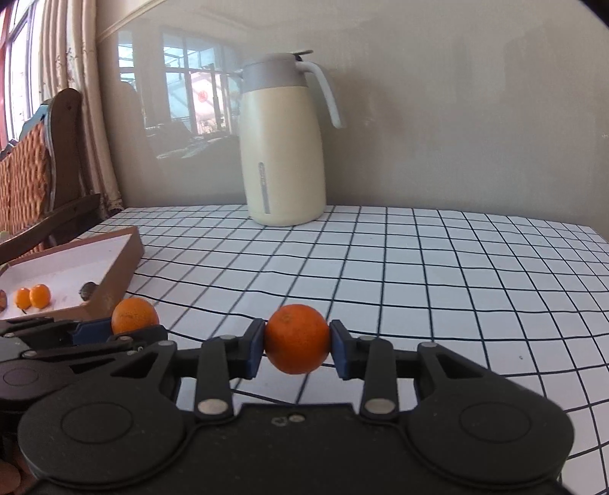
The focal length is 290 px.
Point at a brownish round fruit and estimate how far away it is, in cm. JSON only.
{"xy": [297, 334], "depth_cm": 12.5}
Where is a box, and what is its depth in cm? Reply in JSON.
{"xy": [87, 265], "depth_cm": 37.8}
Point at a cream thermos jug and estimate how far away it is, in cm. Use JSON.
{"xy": [282, 157], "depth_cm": 39.0}
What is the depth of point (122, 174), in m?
0.68
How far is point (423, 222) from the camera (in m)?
0.41
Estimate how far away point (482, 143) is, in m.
0.40
